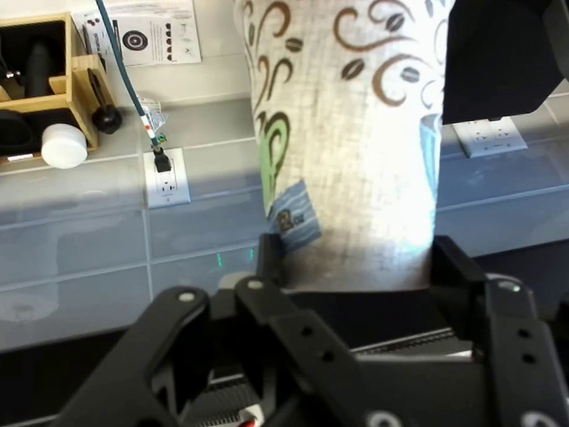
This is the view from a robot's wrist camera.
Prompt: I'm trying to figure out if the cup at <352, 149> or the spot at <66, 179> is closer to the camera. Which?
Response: the cup at <352, 149>

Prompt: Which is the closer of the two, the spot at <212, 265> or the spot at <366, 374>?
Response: the spot at <366, 374>

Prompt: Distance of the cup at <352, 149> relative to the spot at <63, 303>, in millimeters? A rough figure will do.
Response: 606 millimeters

